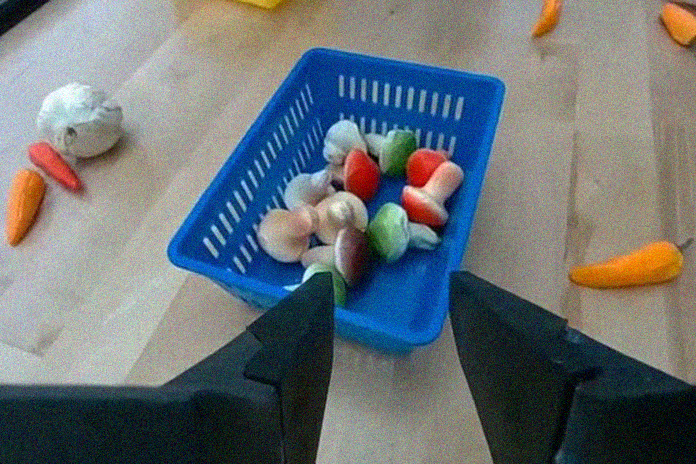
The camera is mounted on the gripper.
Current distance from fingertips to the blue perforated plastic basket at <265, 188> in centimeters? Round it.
Estimated at 14 centimeters.
